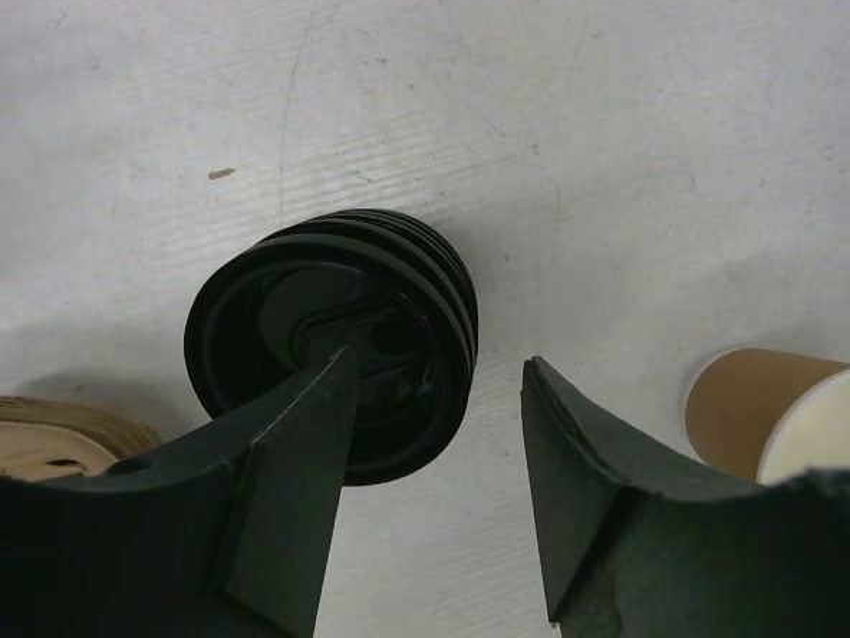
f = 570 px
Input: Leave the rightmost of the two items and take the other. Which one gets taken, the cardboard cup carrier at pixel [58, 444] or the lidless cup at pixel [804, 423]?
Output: the cardboard cup carrier
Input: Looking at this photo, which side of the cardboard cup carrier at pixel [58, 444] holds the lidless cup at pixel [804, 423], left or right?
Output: right
